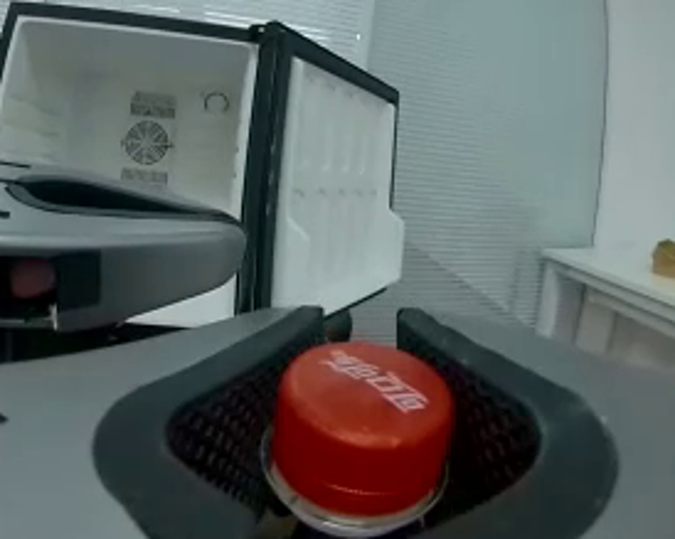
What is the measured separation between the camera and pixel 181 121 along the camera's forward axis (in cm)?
64.7

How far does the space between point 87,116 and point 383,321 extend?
1.08m

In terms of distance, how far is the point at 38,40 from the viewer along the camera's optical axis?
405 mm

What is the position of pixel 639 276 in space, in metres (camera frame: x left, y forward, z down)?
(-0.915, 0.990, 0.093)

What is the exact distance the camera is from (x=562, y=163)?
4.182 feet

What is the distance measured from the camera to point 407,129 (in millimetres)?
1135

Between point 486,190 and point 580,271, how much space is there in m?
0.44

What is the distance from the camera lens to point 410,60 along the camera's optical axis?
1055 millimetres

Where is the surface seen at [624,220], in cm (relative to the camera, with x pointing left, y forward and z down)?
(-121.4, 135.3, -12.1)

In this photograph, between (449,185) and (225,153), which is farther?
(449,185)

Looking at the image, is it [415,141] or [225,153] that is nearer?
[225,153]

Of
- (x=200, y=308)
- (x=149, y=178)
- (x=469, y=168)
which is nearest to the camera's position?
(x=200, y=308)

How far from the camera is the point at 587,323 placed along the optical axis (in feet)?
5.01

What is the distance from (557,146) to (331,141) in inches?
43.89

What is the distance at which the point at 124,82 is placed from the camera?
1.958 feet

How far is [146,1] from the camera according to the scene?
0.87m

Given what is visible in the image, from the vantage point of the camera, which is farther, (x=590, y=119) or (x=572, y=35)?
(x=590, y=119)

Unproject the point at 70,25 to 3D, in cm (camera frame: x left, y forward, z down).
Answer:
(39.6, 38.8, -30.7)

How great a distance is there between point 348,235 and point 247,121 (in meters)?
0.28

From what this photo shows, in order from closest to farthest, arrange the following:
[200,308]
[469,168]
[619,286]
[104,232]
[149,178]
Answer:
[104,232] < [200,308] < [149,178] < [619,286] < [469,168]

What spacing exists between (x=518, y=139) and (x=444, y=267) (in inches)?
21.38

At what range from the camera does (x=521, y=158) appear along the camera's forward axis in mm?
1236

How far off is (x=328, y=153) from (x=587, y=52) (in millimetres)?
1338
